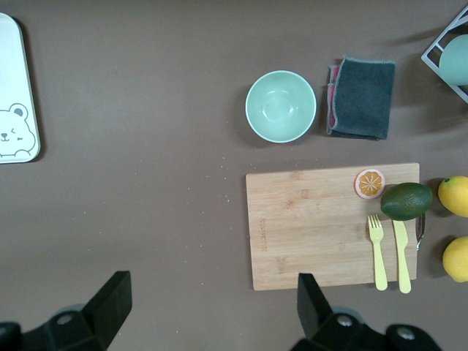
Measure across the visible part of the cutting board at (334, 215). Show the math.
Physical span ≈ 23.6 cm
Opposite edges: (331, 169), (340, 285)
Span in the image = sqrt((340 - 331)^2 + (285 - 169)^2) = 116 px
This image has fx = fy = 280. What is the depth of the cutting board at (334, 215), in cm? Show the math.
Depth = focal length * physical span / span in the image = 280 * 23.6 / 116 = 57.0 cm
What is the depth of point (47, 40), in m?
0.513
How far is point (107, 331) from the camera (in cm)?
12.1
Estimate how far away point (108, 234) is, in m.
0.566
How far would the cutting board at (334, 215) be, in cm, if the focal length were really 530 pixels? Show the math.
Depth = focal length * physical span / span in the image = 530 * 23.6 / 116 = 107.8 cm
